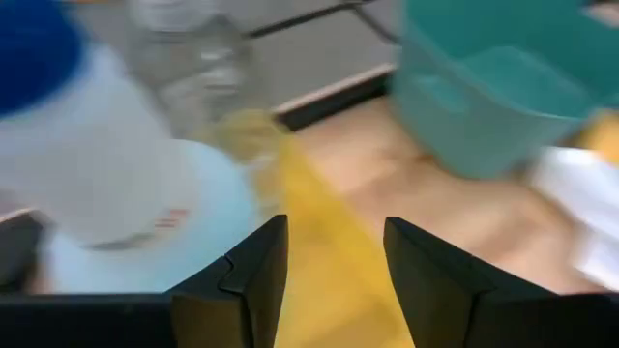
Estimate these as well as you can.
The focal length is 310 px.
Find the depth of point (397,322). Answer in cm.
Somewhere near 25.3 cm.
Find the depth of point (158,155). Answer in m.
That's 0.083 m.
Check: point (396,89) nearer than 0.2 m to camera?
No.
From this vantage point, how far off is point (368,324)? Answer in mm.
It's roughly 251 mm from the lens.
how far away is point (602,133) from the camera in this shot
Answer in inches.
Approximately 14.0 in.
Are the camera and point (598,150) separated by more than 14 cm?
Yes.
